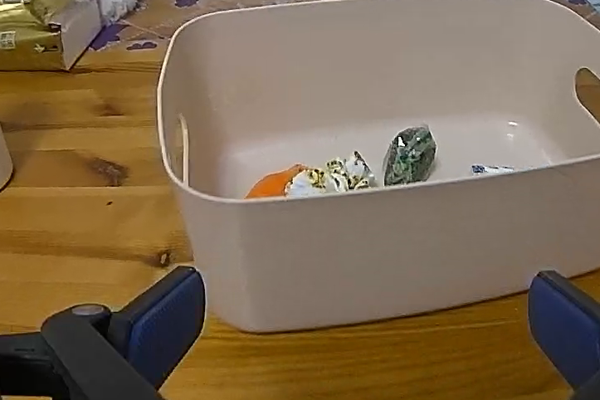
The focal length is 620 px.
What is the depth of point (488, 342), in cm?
34.6
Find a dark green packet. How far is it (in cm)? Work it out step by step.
Position in the image: (410, 155)
Endpoints: (385, 155), (436, 155)
Size in the image = 436 - 385 = 51 px
Real size ≈ 3.7 cm
Distance = focal length · real size / size in the image = 620 · 3.7 / 51 = 45.0 cm
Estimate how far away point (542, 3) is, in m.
0.463
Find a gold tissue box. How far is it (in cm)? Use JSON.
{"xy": [35, 25], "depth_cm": 55.4}
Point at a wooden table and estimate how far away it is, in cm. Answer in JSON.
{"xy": [52, 252], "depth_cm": 38.1}
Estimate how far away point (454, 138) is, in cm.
50.1
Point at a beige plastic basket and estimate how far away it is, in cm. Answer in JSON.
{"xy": [435, 252], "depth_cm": 31.0}
